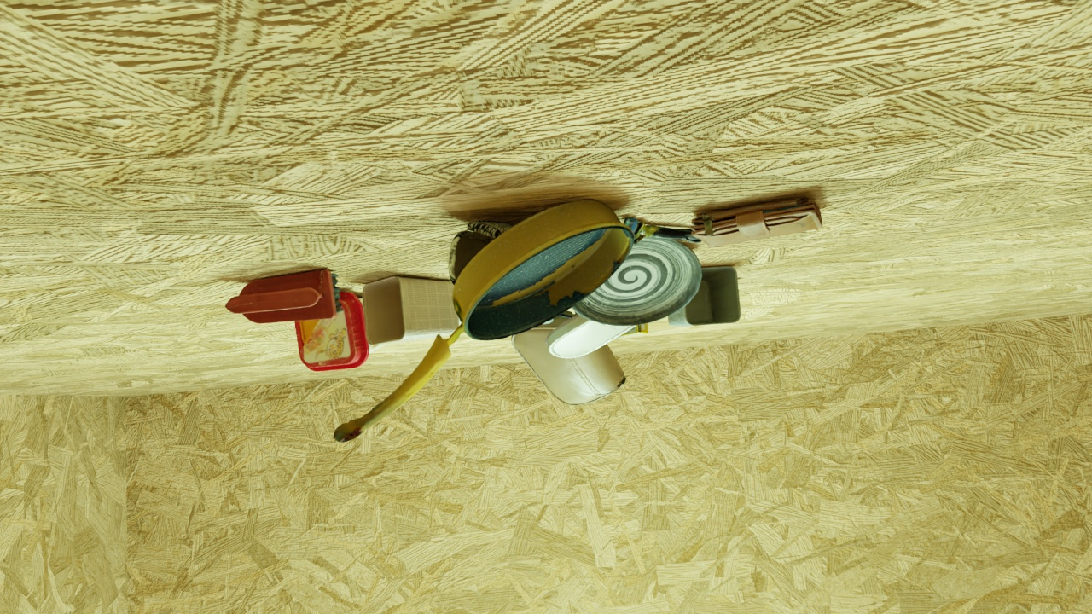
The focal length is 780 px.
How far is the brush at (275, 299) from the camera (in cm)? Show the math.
Edges: (225, 307), (335, 290)
Physical size parallel to the image plane ~ 14.4 cm
Size in the image = sqrt((335 - 225)**2 + (307 - 290)**2) = 111 px
Distance = focal length * physical size / size in the image = 780 * 14.4 / 111 = 101.2 cm
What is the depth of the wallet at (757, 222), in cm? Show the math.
Edges: (693, 233), (820, 212)
Physical size parallel to the image plane ~ 14.2 cm
Size in the image = sqrt((820 - 693)**2 + (233 - 212)**2) = 129 px
Distance = focal length * physical size / size in the image = 780 * 14.2 / 129 = 85.9 cm
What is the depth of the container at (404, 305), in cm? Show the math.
Edges: (364, 316), (457, 316)
Physical size parallel to the image plane ~ 13.4 cm
Size in the image = 457 - 364 = 93 px
Distance = focal length * physical size / size in the image = 780 * 13.4 / 93 = 112.4 cm
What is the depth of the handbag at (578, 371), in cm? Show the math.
Edges: (544, 324), (600, 398)
Physical size parallel to the image plane ~ 15.7 cm
Size in the image = sqrt((600 - 544)**2 + (398 - 324)**2) = 93 px
Distance = focal length * physical size / size in the image = 780 * 15.7 / 93 = 131.7 cm
